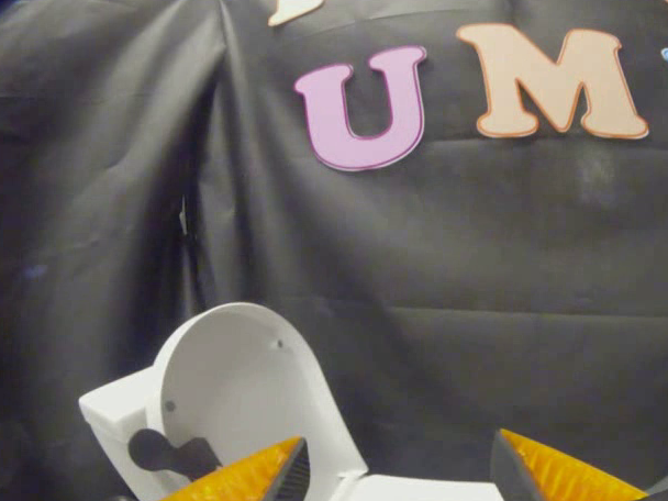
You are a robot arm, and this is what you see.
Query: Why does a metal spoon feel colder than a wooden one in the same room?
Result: Metal conducts heat away from your skin faster than wood does, even though both are at the same temperature.
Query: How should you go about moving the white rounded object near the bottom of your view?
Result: Grip it gently by its thin rim and move it slowly so that it doesn't tip or get scratched.
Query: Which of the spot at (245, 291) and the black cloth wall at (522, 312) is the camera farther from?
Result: spot at (245, 291)
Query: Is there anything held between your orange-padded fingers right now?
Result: Nothing appears to be held.
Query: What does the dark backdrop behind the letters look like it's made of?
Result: It looks like a thin, creased sheet of fabric or plastic.
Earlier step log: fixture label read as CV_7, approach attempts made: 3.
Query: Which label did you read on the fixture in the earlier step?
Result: The fixture label was read as CV_7.
